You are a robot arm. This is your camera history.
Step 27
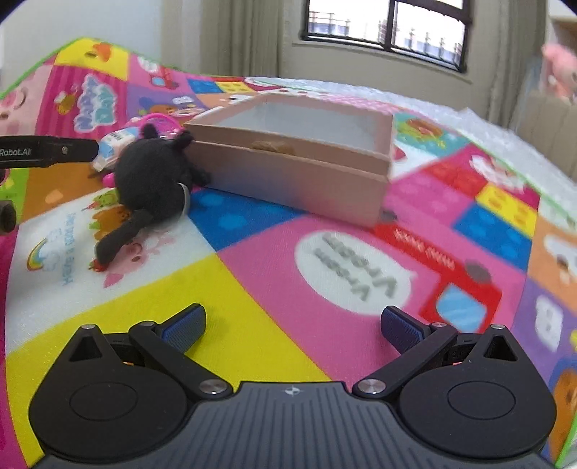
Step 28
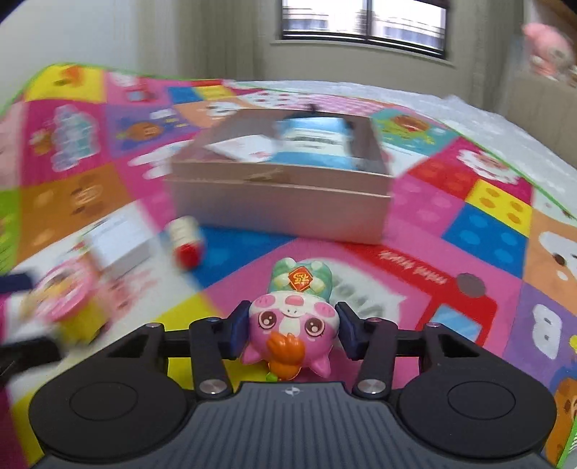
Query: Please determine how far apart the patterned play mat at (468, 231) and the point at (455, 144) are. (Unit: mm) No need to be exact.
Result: 300 mm.
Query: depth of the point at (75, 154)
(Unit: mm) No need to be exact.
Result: 357 mm.
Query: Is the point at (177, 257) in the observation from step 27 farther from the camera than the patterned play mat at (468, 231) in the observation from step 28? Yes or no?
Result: No.
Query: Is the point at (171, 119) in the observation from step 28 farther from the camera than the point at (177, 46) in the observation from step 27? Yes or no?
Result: No.
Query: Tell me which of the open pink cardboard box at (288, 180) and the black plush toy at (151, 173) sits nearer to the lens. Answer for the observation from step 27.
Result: The black plush toy.
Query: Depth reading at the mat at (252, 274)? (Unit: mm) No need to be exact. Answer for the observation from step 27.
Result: 176 mm.
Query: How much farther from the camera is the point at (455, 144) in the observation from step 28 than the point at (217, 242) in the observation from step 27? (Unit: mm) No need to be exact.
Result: 230 mm.
